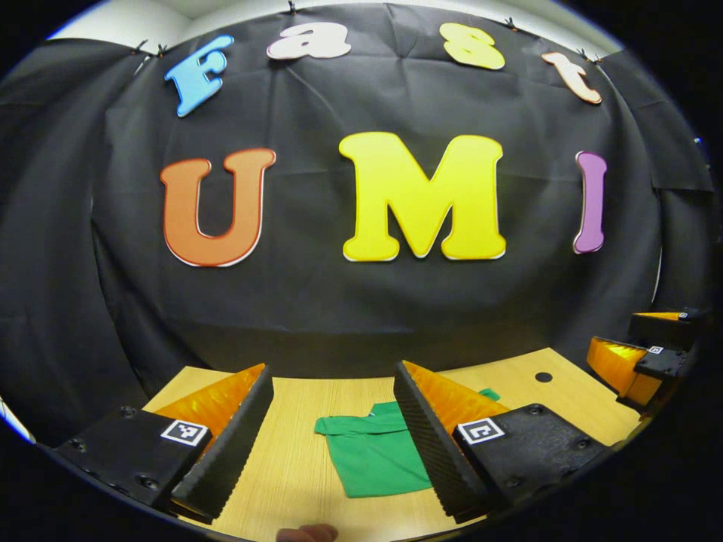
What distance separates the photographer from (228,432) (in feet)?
0.196

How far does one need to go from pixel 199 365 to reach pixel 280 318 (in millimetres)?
285

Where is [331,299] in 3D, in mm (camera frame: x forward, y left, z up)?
(422, 52, -57)

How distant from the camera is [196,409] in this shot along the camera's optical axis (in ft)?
0.226

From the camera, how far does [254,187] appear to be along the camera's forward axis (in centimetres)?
38.2

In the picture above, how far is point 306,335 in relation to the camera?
43.0 centimetres

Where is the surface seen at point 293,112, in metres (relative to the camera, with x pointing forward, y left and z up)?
(0.369, 0.128, 0.361)

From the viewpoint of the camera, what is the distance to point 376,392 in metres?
0.475

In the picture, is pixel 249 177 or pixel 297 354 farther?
pixel 297 354

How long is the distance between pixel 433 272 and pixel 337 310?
0.639 ft

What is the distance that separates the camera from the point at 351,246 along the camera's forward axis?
0.411 meters

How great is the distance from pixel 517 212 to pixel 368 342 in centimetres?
44.1

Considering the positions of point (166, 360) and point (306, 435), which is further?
point (166, 360)

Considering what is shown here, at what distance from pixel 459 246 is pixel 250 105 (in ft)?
1.811

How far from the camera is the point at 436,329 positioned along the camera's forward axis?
1.515 feet

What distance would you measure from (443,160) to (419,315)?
0.341 metres

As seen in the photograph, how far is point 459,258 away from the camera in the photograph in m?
0.433

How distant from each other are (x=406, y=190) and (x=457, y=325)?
0.322 metres

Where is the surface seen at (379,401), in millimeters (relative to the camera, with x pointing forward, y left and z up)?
(446, -43, -316)

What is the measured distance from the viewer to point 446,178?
1.310 feet

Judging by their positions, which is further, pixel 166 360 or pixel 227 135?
pixel 166 360
